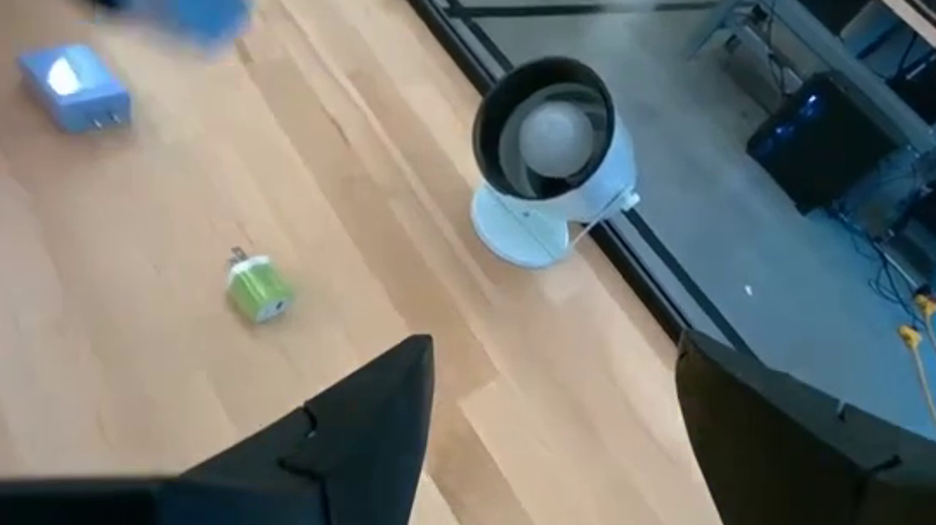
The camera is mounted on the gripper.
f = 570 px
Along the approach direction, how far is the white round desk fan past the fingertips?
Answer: ~335 millimetres
